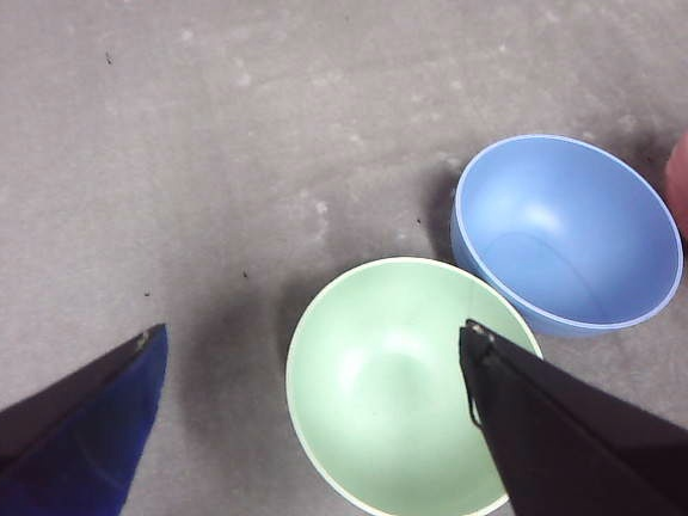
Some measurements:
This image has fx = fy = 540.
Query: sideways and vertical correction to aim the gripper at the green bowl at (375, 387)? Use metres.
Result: 0.041 m right; 0.157 m down
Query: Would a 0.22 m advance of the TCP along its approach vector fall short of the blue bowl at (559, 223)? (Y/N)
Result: Y
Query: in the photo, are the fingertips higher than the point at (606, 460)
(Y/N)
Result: Y
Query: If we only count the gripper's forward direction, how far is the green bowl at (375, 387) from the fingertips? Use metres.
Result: 0.193 m
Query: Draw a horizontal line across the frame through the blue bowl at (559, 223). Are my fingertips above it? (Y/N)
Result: N
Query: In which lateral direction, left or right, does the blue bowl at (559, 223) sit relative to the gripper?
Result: Right
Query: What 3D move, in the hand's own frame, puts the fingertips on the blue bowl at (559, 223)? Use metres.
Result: 0.190 m right; 0.072 m down; 0.285 m forward
